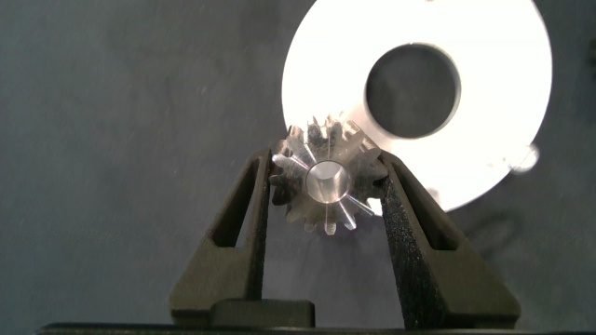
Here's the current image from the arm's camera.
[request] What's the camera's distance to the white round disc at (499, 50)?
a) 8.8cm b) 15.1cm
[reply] b
